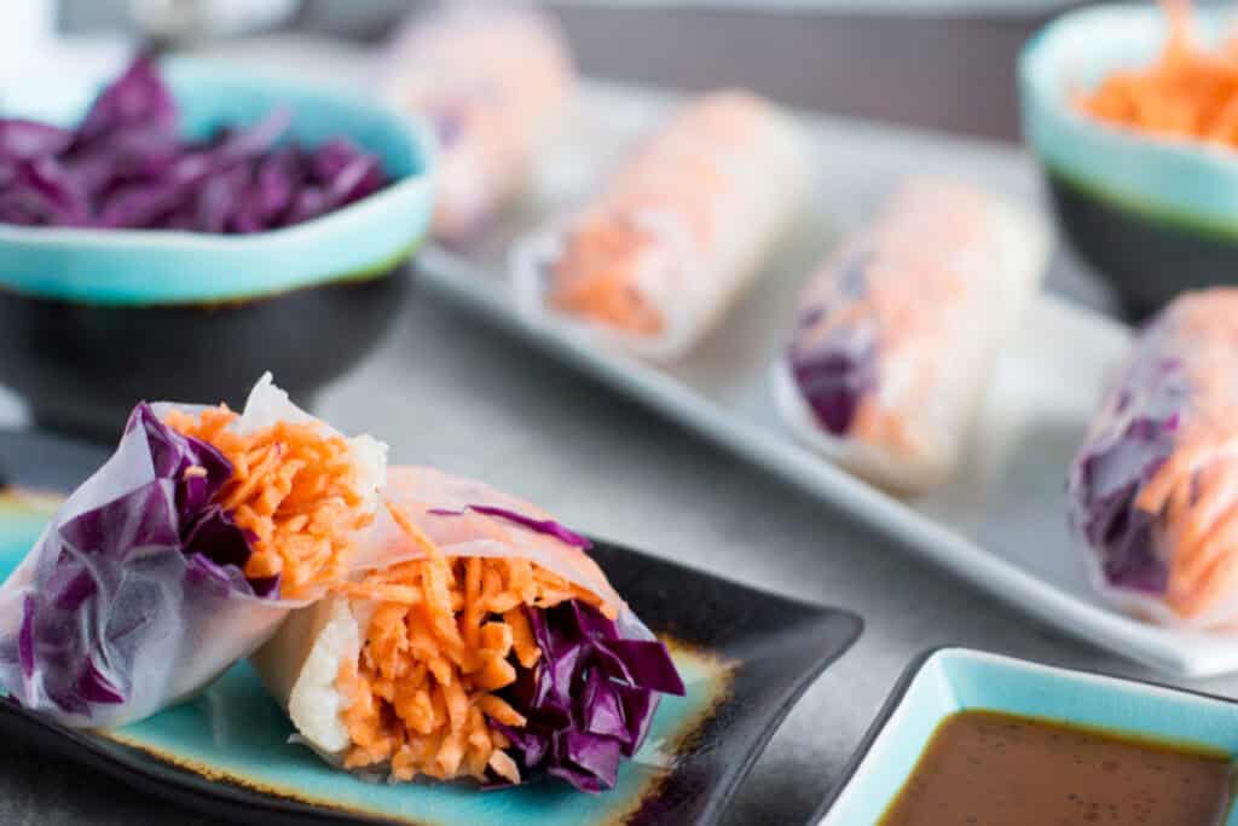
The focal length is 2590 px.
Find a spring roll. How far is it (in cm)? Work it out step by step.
Position in the image: (469, 650)
Edges: (279, 630), (677, 675)
Span in pixels = sqrt((677 - 279)^2 + (675 - 630)^2) = 401 px
Actual span ≈ 5.8 cm
Depth = focal length * actual span / span in pixels = 2590 * 5.8 / 401 = 37.5 cm
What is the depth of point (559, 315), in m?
0.550
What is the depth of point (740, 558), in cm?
48.3
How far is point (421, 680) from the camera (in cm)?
37.4
